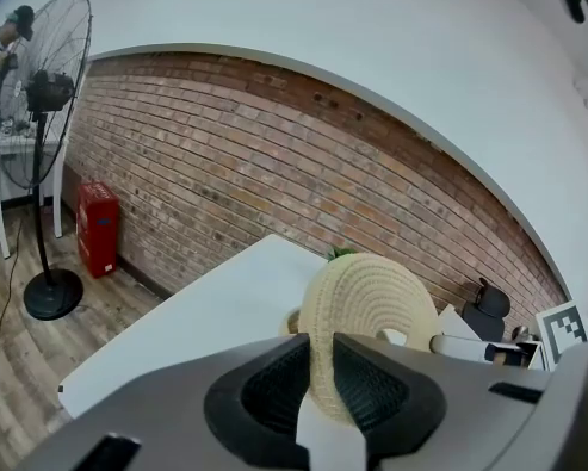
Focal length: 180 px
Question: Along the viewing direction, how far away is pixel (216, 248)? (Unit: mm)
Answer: 909 mm

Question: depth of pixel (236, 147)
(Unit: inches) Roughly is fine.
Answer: 31 in

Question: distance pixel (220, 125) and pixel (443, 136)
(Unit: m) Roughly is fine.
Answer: 0.96 m

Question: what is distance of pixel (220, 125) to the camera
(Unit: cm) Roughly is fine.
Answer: 77 cm

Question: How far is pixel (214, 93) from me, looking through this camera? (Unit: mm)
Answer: 738 mm

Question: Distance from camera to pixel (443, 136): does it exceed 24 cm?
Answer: yes

